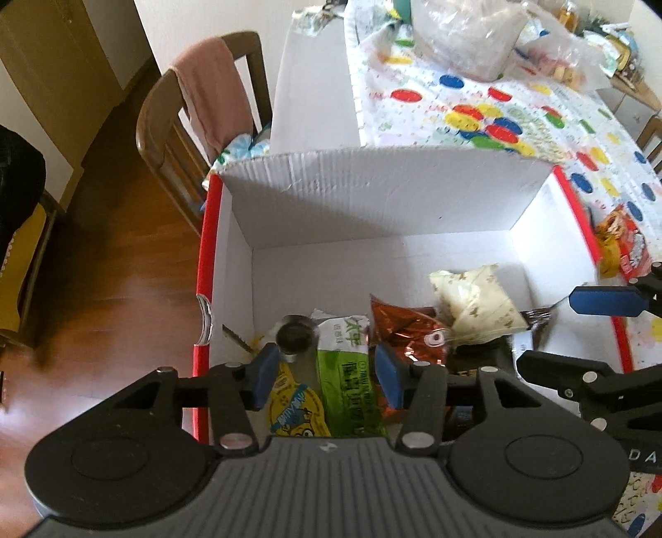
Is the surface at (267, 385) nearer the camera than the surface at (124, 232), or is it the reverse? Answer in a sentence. Comparing the surface at (267, 385) with the surface at (124, 232), the nearer to the camera is the surface at (267, 385).
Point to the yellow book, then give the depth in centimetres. I can't answer that: there isn't a yellow book in the photo.
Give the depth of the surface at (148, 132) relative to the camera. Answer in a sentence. From the lens, the surface at (148, 132) is about 38.1 cm away.
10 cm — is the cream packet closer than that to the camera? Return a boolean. false
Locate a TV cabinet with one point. This photo doesn't show any TV cabinet.
